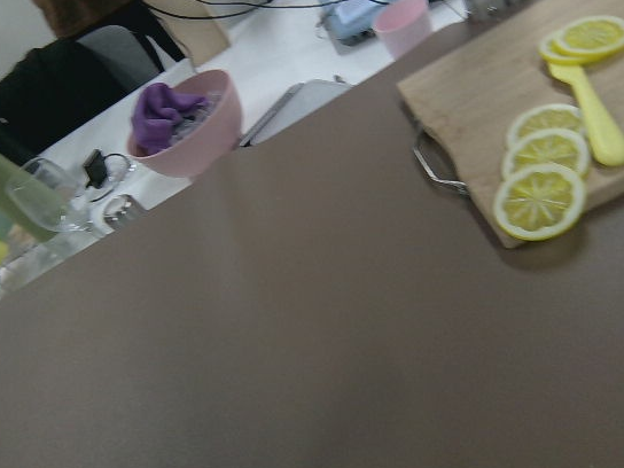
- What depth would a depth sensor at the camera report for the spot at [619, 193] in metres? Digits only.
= 0.351
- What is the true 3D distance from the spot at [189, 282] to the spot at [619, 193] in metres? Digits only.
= 0.378
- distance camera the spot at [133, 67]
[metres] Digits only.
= 1.342
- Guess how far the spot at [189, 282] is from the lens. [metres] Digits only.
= 0.529
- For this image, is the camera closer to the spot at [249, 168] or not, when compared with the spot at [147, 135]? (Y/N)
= Y
